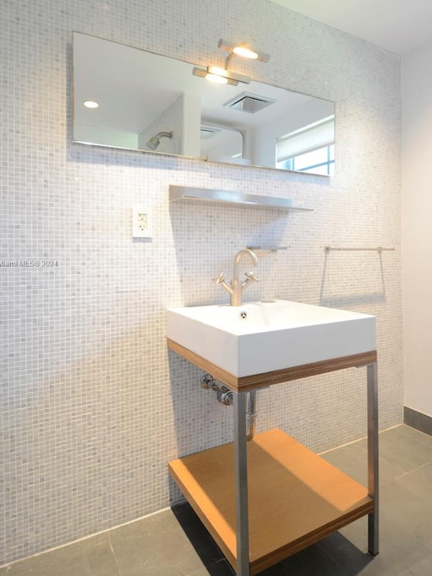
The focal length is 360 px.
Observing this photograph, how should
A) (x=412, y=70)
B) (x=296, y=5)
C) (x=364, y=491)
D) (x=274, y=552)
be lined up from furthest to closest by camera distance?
(x=412, y=70)
(x=296, y=5)
(x=364, y=491)
(x=274, y=552)

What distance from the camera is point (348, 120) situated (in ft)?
6.81

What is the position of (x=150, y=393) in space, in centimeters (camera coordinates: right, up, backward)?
(-29, -46, -161)

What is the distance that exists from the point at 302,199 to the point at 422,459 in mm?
1582

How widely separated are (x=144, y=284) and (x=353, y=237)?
132 centimetres

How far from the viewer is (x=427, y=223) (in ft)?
7.35

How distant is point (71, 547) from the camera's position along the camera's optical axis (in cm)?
147

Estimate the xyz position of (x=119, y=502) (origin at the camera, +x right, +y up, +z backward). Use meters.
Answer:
(-0.41, -0.90, -1.58)

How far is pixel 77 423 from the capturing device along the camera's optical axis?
4.84 ft

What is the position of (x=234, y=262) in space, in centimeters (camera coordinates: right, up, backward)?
(9, 13, -174)

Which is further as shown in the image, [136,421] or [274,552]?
[136,421]

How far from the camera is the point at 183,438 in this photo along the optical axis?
67.3 inches

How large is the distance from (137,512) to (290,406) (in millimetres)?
895

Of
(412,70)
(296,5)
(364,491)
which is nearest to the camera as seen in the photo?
(364,491)

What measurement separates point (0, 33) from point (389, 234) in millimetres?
2275

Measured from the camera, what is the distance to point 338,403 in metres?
2.17

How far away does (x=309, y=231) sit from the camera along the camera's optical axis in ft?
6.52

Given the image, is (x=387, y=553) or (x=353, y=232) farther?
(x=353, y=232)

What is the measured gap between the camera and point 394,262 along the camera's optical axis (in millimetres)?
2373

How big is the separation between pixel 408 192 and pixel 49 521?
2.60 meters

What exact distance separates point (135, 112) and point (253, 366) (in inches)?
45.2

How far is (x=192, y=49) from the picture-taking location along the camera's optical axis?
1.58 m
